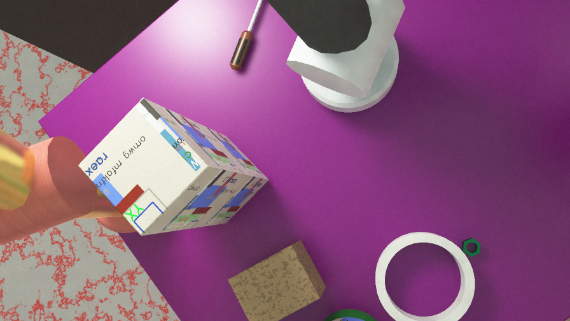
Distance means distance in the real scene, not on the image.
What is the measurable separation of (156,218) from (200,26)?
30.5 cm

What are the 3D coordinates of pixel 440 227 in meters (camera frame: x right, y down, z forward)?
(0.158, 0.068, 0.543)

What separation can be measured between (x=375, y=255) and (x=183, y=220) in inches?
8.80

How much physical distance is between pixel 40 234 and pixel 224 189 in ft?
3.73

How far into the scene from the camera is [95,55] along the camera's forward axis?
0.97m

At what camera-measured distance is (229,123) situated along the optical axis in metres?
0.59

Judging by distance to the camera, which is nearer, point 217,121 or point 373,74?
point 373,74

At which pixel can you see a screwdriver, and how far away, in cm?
(245, 41), 57.6 cm

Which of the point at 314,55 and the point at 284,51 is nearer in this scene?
the point at 314,55

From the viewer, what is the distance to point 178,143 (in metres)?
0.36

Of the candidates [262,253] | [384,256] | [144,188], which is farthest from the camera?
[262,253]

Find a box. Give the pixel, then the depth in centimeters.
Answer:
[278, 285], 49.3 centimeters

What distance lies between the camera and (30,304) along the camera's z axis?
1392 millimetres

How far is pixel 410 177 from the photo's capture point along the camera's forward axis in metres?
0.55

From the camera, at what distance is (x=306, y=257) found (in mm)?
540

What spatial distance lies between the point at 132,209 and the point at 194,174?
0.05m

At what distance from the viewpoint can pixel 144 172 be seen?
0.36 metres

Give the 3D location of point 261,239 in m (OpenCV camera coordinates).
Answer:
(-0.025, 0.084, 0.571)

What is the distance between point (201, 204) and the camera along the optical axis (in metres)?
0.43
